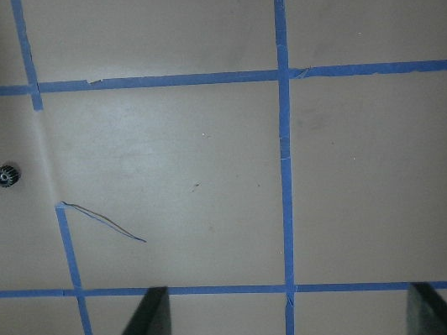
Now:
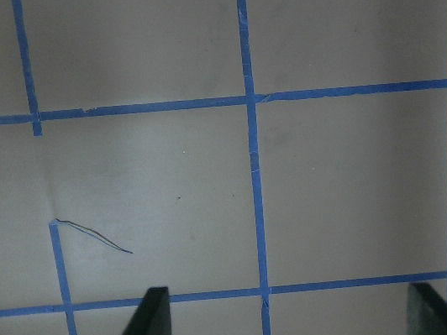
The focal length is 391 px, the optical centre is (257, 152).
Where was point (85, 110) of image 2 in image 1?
[89, 82]
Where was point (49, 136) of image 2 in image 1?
[50, 110]
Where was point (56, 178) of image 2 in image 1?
[61, 158]
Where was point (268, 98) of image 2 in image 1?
[305, 74]
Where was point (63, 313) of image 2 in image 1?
[74, 298]
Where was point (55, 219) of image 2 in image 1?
[61, 202]
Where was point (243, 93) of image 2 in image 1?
[274, 67]
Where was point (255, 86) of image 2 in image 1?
[290, 59]
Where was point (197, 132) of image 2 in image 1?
[219, 111]
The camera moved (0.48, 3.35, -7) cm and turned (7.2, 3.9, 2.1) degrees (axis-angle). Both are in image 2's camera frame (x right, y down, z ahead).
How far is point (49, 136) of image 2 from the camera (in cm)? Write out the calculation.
Match in image 1: (50, 110)
Lens distortion: small
With the camera's turn undone = (50, 110) rotated by (-7.2, -3.9, -2.1) degrees = (15, 167)
Parallax in x = 15 − 49 = -34 px
Pixels from centre = 15 − 257 = -242 px
Depth = (focal length × move right − pixels from centre × move ahead) ÷ parallax = (391 × 0.48 − (-242) × (-7)) ÷ (-34) = (187.68 − 1694) ÷ (-34) = -1506.32 ÷ (-34) = 44.3 cm
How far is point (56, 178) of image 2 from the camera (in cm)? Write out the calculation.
Match in image 1: (61, 158)
Lens distortion: small
With the camera's turn undone = (61, 158) rotated by (-7.2, -3.9, -2.1) degrees = (25, 217)
Parallax in y = 217 − 178 = 39 px
Pixels from centre = 217 − 152 = 65 px
Depth = (focal length × move down − pixels from centre × move ahead) ÷ parallax = (391 × 3.35 − 65 × (-7)) ÷ 39 = (1309.85 − (-455)) ÷ 39 = 1764.85 ÷ 39 = 45.3 cm
